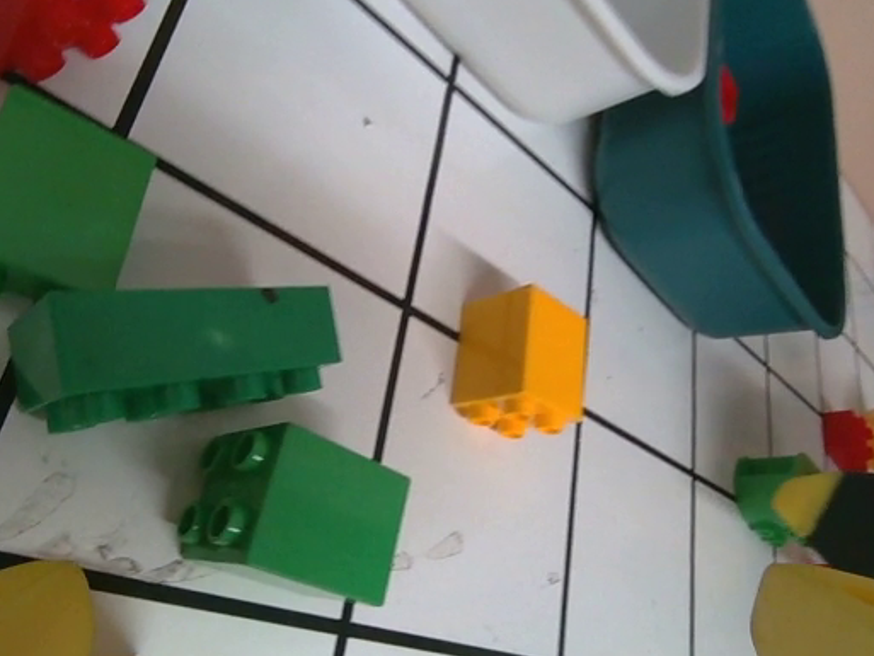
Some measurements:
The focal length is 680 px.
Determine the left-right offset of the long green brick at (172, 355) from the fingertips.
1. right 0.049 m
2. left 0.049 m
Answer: 2
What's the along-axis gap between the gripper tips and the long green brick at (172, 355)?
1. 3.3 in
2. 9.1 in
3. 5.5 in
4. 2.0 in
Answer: 4
